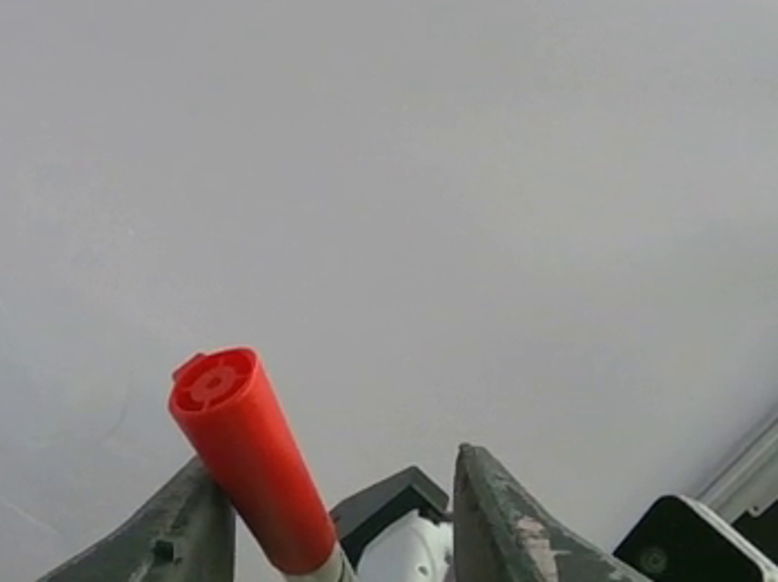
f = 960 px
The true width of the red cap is 11 mm.
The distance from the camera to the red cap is 112 mm.
